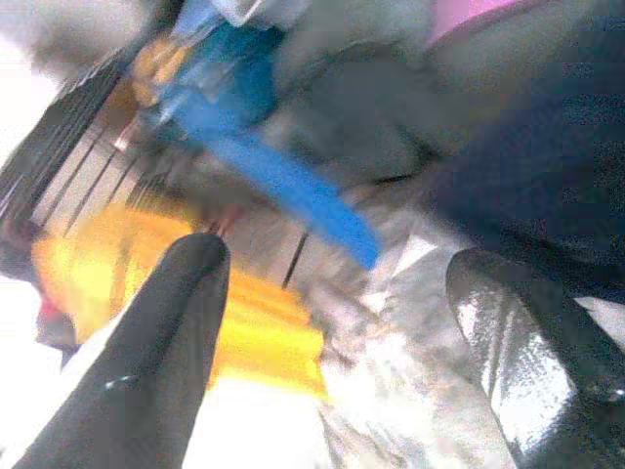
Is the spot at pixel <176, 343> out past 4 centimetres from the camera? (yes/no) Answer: Yes.
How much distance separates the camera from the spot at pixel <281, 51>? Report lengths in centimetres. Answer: Around 96.6 centimetres.
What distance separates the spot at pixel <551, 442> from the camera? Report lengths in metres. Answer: Around 0.062 metres.
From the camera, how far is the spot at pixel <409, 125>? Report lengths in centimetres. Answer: Around 98.5 centimetres.
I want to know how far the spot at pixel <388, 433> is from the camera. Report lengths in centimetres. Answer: Around 90.1 centimetres.
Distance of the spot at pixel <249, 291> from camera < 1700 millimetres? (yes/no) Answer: Yes.
